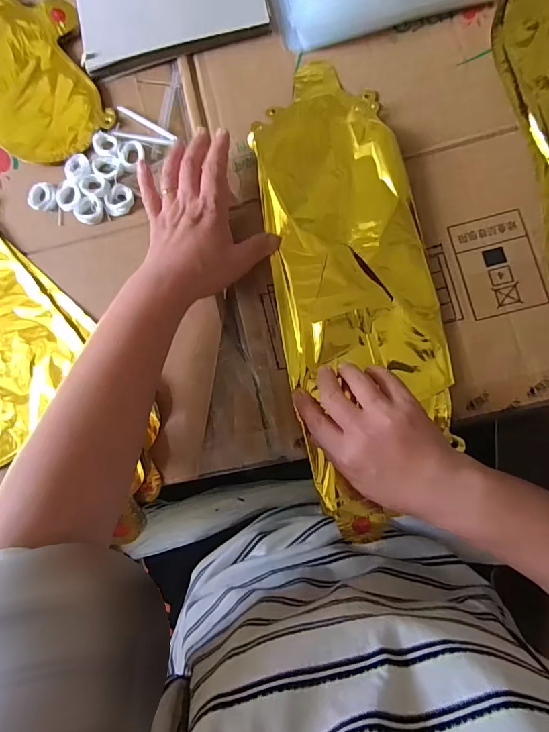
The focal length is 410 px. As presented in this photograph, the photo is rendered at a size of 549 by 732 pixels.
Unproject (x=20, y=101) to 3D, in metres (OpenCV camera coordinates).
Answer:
(-0.276, -0.287, 0.447)

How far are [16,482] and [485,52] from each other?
0.54 metres

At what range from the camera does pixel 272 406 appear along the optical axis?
0.38 meters

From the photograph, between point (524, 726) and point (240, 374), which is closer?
point (524, 726)

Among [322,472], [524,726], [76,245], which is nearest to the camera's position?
[524,726]

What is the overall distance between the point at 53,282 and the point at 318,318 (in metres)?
0.26

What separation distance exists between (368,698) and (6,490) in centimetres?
24.0

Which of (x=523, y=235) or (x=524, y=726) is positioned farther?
(x=523, y=235)

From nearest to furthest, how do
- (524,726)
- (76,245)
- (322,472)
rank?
(524,726), (322,472), (76,245)

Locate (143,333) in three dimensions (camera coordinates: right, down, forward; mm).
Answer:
(-95, -24, 298)

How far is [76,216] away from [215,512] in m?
0.37

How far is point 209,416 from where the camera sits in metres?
0.38

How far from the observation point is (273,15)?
42.4cm

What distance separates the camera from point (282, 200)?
39.0 centimetres

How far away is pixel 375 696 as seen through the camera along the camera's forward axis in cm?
22.2

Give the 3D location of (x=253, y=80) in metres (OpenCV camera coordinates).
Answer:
(-0.022, -0.296, 0.425)

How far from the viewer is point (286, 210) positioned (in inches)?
15.31

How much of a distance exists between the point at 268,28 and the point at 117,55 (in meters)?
0.16

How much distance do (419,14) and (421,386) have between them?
374mm

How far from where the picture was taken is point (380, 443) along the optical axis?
30.1 cm

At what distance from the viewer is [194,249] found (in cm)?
32.5

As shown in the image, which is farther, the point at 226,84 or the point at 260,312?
the point at 226,84

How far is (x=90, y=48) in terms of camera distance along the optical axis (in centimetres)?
43.1
